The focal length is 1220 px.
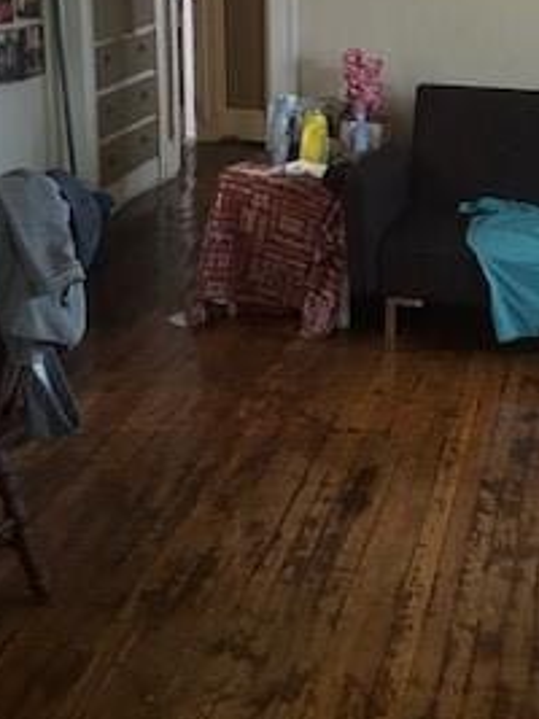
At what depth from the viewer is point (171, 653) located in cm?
246

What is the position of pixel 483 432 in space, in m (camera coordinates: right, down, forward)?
(0.59, 0.20, 3.40)

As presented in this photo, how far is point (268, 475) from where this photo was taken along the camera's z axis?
3.17 m

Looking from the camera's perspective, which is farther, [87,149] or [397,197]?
[87,149]

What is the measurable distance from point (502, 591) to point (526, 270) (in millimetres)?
1345

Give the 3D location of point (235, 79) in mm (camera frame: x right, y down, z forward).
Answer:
(-203, -1638, 7027)

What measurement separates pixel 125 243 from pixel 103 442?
1.96 meters

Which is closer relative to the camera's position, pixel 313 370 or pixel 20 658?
pixel 20 658

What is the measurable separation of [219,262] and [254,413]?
0.82m

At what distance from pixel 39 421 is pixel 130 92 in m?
3.42

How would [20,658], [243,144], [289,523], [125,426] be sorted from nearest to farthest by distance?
1. [20,658]
2. [289,523]
3. [125,426]
4. [243,144]

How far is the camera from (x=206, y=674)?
2.40 metres

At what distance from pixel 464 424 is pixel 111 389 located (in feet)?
3.45

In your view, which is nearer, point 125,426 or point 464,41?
point 125,426

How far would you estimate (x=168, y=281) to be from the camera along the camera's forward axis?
468 cm

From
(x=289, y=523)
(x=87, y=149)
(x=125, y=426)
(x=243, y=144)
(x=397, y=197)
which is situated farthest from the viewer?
(x=243, y=144)

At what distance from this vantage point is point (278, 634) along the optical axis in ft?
8.25

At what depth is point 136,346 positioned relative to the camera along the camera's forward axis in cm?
405

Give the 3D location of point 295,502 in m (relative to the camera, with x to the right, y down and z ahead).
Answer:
(0.07, 0.34, 3.03)

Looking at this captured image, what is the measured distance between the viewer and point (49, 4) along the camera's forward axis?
4.88m

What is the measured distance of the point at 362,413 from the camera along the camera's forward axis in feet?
11.6

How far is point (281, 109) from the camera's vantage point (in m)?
4.38

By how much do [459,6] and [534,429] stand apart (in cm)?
187
